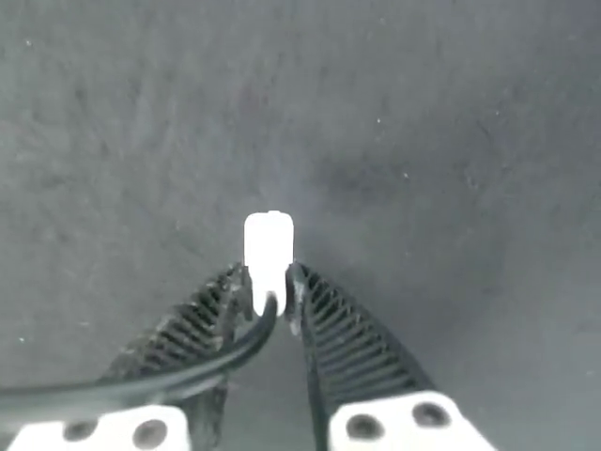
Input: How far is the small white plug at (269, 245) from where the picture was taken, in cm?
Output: Maybe 13.0 centimeters.
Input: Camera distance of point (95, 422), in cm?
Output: 7.4 centimeters from the camera.
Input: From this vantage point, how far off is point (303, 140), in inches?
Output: 6.4 inches from the camera.
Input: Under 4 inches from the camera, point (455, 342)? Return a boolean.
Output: False
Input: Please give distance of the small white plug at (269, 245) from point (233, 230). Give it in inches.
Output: Looks like 2.0 inches.
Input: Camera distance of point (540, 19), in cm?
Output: Point (540, 19) sits about 15.1 centimeters away.
